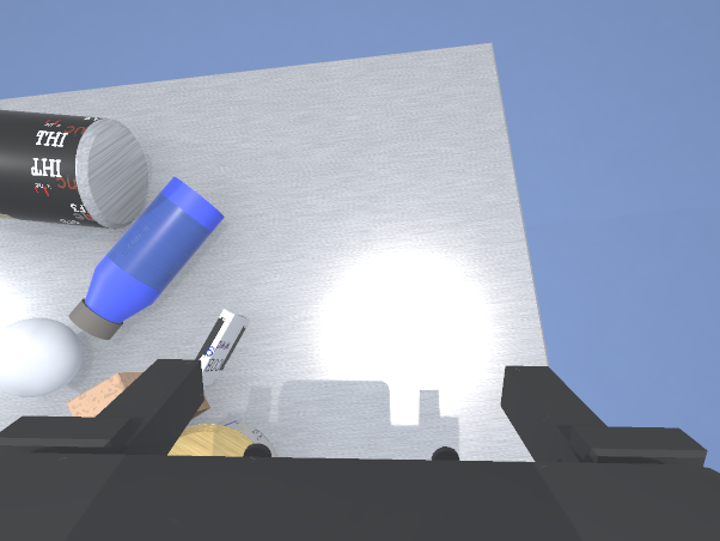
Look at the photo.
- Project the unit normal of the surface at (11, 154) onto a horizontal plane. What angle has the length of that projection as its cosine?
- Approx. 78 deg
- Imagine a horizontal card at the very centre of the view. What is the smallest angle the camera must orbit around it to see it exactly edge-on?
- Approx. 77 deg
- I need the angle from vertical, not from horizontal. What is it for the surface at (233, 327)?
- Approx. 1 deg
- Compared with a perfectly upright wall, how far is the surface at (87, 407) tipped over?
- Approx. 90 deg
